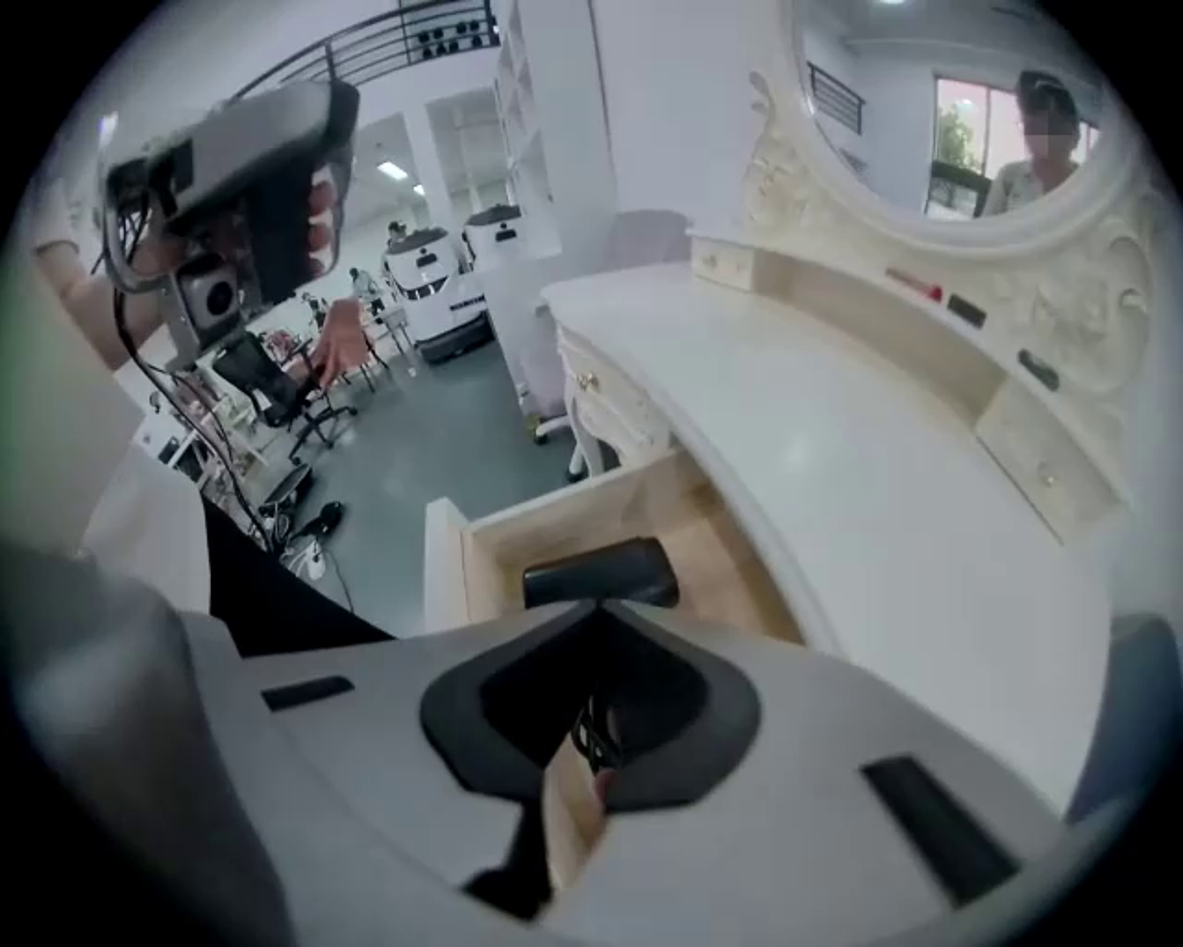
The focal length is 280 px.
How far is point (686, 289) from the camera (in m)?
0.440
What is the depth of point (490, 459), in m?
1.315
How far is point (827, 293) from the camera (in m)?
0.320
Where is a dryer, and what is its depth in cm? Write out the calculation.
Location: (596, 572)
Edge pixels: (524, 572), (673, 572)
Size in the image = 673 − 524 = 149 px
Physical size ≈ 12.7 cm
Distance = focal length × physical size / size in the image = 280 × 12.7 / 149 = 23.9 cm
